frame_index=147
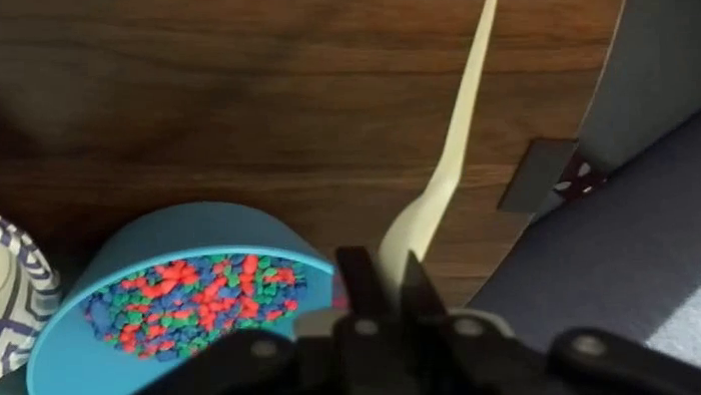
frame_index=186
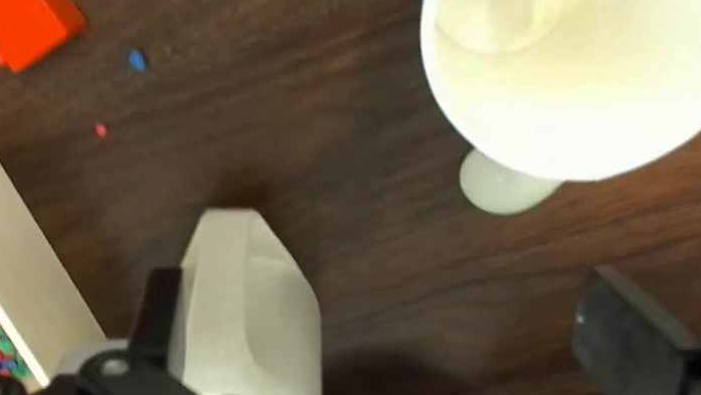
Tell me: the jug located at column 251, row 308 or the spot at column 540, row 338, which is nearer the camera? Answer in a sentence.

Between the jug located at column 251, row 308 and the spot at column 540, row 338, the one closer to the camera is the jug located at column 251, row 308.

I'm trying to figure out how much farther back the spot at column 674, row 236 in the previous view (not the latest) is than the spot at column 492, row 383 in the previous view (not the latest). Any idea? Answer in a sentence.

The distance from the camera to the spot at column 674, row 236 in the previous view (not the latest) minus the distance to the spot at column 492, row 383 in the previous view (not the latest) comes out to 128.0 cm.

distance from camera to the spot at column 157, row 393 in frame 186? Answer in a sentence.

The spot at column 157, row 393 in frame 186 appears at a camera distance of 10.6 cm.

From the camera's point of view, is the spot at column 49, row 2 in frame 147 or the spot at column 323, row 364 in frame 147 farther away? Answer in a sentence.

Of the spot at column 323, row 364 in frame 147 and the spot at column 49, row 2 in frame 147, the one farther from the camera is the spot at column 49, row 2 in frame 147.

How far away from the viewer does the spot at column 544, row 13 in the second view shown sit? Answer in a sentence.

In camera coordinates, the spot at column 544, row 13 in the second view shown has a depth of 30.1 cm.

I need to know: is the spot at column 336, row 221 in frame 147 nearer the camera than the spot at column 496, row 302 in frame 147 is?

Yes.

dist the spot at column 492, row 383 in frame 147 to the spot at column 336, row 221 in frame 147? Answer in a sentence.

The straight-line distance between the spot at column 492, row 383 in frame 147 and the spot at column 336, row 221 in frame 147 is 30.7 cm.

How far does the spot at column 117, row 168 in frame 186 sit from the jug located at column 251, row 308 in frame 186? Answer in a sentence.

In the real scene, the jug located at column 251, row 308 in frame 186 and the spot at column 117, row 168 in frame 186 are separated by 11.4 cm, point to point.

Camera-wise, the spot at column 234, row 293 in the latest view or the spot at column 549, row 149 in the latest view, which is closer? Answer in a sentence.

Of the spot at column 234, row 293 in the latest view and the spot at column 549, row 149 in the latest view, nearest the camera position is the spot at column 549, row 149 in the latest view.

